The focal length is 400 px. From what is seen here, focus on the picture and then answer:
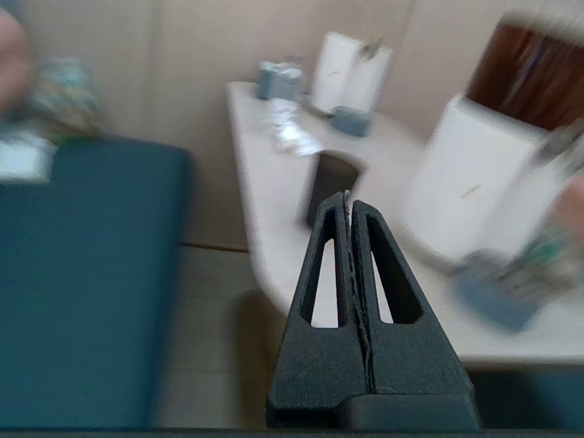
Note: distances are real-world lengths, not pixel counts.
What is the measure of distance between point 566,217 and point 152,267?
141.0 centimetres

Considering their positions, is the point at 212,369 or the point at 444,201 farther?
the point at 212,369

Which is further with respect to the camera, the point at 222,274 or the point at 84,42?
the point at 222,274

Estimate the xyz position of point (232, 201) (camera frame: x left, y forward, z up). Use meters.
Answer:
(0.245, 1.667, 0.072)

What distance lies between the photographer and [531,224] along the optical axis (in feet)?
1.911

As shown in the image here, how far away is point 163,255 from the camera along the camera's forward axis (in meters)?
0.895

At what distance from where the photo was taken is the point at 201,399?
1091 mm

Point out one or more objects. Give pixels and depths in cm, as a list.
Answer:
- cup (330,182): 56.1 cm

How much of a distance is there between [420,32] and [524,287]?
3.871 feet

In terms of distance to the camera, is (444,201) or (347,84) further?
(347,84)

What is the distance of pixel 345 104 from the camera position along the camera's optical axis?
1.211m

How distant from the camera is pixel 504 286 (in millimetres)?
534

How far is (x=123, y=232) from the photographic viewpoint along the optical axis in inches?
36.39

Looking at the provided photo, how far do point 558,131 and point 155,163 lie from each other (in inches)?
43.17

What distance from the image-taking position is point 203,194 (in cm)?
162.7

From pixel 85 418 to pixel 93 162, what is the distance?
815 millimetres

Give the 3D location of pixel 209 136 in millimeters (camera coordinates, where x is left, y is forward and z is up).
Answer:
(303, 1496, 306)

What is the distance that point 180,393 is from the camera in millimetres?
1089
